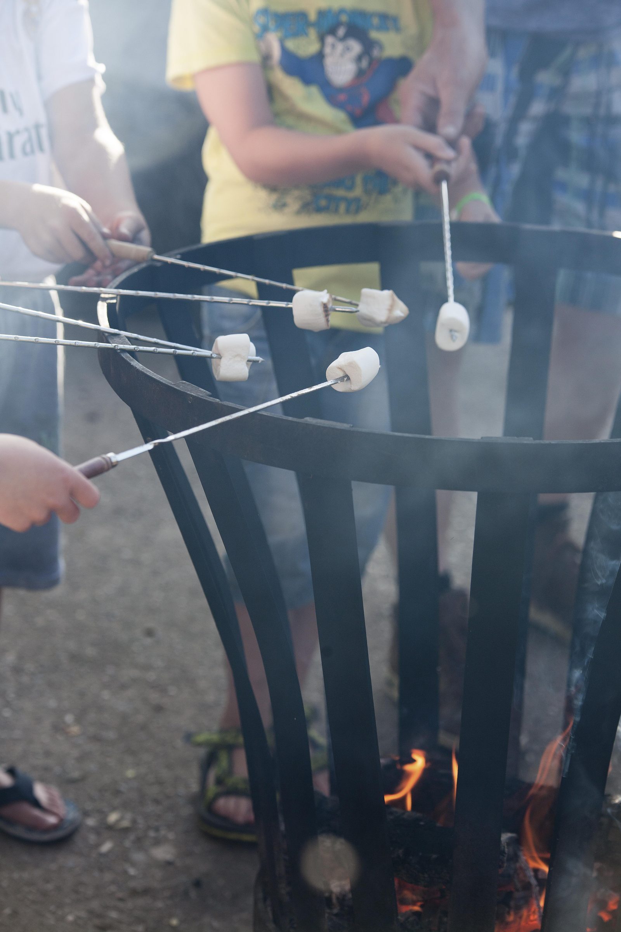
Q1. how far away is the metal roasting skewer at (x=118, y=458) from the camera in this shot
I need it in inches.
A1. 38.8 in.

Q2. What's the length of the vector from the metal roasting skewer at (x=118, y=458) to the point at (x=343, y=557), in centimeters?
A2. 21.5 cm.

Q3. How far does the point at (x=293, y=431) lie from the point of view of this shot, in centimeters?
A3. 99.1 cm.

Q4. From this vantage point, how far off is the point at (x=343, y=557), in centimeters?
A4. 103.5 cm.

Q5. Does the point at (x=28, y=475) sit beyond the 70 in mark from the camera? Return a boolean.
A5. False

